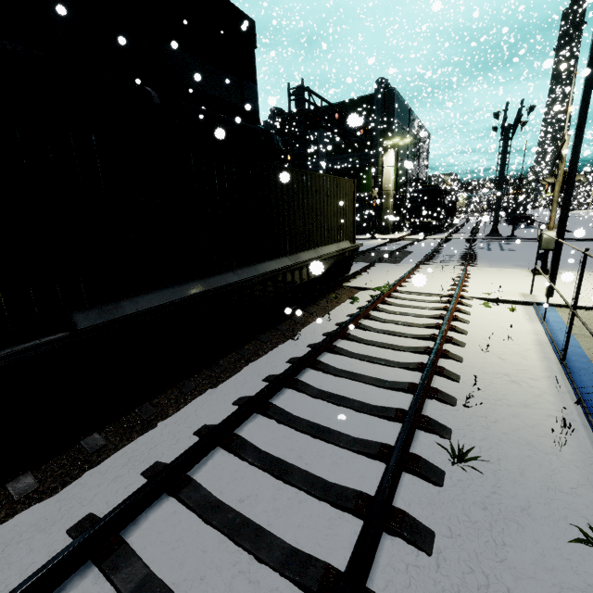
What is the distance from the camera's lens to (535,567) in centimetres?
250

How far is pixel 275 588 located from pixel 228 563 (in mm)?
464

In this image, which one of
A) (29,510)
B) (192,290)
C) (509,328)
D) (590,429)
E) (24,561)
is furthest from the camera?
(509,328)

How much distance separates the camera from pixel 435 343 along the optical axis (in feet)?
19.4

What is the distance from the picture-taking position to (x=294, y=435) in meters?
4.00

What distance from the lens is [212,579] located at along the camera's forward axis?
246 centimetres

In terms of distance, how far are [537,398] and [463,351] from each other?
1.55 metres

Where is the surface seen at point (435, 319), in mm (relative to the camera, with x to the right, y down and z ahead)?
(3699, 606, 7918)

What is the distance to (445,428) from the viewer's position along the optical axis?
12.9 feet

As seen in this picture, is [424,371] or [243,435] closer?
[243,435]

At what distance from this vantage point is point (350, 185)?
12047mm

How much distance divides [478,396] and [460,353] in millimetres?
1475

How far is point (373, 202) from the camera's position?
30.3 meters

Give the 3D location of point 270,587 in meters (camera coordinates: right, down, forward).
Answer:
(-0.21, 2.32, 2.37)

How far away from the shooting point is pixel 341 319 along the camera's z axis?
27.2 ft

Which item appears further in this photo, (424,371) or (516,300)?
(516,300)

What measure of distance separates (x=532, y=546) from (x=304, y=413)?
107 inches

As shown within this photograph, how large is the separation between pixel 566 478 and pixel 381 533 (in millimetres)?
2342

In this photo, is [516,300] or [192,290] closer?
[192,290]

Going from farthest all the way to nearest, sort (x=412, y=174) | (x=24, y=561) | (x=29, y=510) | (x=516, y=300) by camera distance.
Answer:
(x=412, y=174)
(x=516, y=300)
(x=29, y=510)
(x=24, y=561)

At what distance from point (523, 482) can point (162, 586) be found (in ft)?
12.2

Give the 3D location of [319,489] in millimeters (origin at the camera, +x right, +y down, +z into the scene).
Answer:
(241, 2053, 3150)

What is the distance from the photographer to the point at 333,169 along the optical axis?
3631 centimetres
